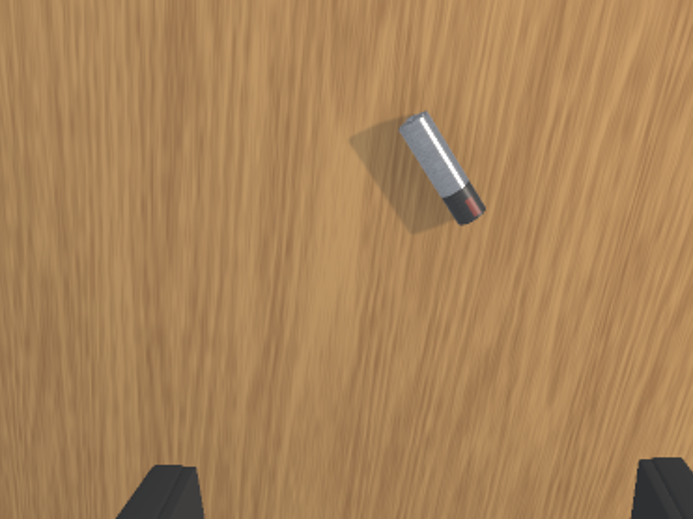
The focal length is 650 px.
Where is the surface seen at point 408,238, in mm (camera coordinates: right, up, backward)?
(29, 10, -295)

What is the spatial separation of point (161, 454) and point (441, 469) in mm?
147

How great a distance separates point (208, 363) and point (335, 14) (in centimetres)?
17.4

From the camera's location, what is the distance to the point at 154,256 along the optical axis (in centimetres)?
30.7

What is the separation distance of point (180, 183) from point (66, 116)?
0.173 feet

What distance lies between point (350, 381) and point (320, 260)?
66 millimetres

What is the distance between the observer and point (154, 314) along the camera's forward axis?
318mm

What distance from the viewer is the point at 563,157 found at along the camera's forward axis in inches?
10.87

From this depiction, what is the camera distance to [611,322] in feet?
0.99

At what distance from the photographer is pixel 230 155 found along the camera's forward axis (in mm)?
287

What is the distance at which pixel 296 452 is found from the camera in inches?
13.45

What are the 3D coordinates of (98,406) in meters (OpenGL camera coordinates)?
(-0.123, -0.073, -0.339)

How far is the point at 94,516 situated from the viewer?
0.36 meters

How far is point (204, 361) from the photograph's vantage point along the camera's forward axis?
32.5 centimetres

